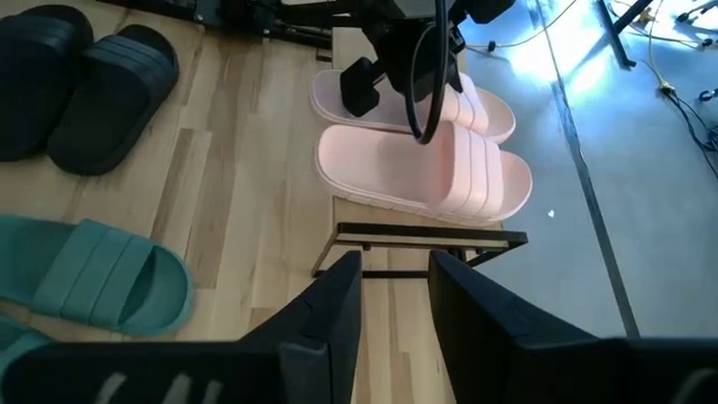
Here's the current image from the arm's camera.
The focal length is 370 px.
To make space for a caption beside the sage green slide at (x=91, y=274), away from the pink slide at (x=452, y=180), should the image be padded on the right or left edge? -> Left
In the camera image, which way does the gripper travel when it goes straight from the pink slide at (x=452, y=180) over to the sage green slide at (x=91, y=274): right or left? -> Left
The strap at (x=110, y=303) lands on which side, left or right, if the image is flipped side-to-side? -> Right
